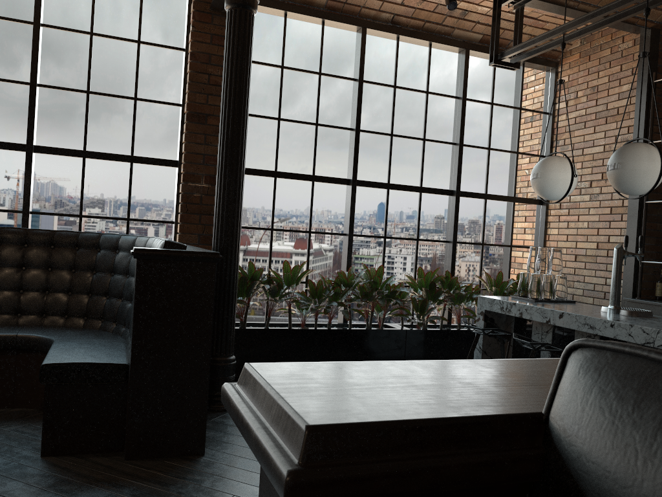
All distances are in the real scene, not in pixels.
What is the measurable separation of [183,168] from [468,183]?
3.12 meters

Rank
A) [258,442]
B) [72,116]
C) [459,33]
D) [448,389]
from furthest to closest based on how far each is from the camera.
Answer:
[459,33] → [72,116] → [448,389] → [258,442]

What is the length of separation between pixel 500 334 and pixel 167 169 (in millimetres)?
3219

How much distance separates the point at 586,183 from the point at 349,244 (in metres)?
2.65

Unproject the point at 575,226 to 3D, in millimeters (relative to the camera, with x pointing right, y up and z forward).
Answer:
(2665, 237, 6261)

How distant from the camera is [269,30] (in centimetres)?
552

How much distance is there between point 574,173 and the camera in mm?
4234

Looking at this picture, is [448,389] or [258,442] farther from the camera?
[448,389]

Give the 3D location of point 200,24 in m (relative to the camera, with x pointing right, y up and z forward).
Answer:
(-1.16, 1.99, 5.09)

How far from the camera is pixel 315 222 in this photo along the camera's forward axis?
5750 mm

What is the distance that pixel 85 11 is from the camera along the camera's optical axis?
4.94m

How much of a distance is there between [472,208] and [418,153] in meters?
0.89

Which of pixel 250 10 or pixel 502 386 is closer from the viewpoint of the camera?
pixel 502 386

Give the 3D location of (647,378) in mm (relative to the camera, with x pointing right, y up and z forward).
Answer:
(172, -71, 312)

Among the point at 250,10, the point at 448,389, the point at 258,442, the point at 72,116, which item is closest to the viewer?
the point at 258,442

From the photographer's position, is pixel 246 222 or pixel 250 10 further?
pixel 246 222

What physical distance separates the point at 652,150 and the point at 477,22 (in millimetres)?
3052

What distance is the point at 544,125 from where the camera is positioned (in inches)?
264

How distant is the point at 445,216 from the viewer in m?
6.28

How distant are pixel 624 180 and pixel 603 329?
950 mm

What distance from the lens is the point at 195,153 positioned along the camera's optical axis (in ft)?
16.8

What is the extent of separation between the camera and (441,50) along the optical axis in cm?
619

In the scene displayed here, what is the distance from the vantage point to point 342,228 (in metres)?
5.86
